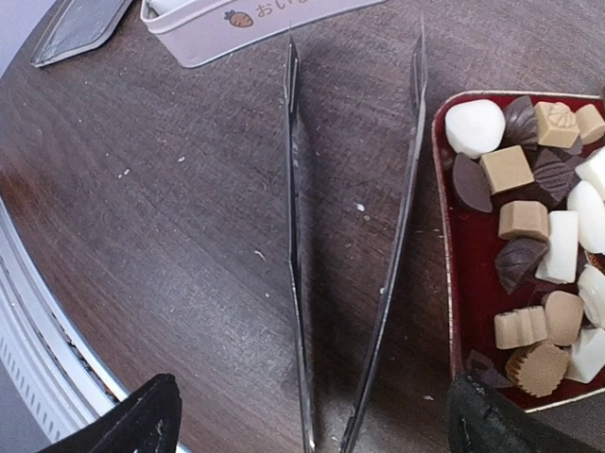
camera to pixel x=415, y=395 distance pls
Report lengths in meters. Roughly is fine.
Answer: 0.14m.
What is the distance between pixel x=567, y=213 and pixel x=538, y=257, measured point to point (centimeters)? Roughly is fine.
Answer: 3cm.
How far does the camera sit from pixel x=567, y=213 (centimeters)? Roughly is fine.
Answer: 12cm.
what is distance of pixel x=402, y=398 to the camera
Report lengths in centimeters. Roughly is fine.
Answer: 14cm.
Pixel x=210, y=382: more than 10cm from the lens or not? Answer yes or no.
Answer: Yes.
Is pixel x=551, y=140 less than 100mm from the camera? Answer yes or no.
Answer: No.
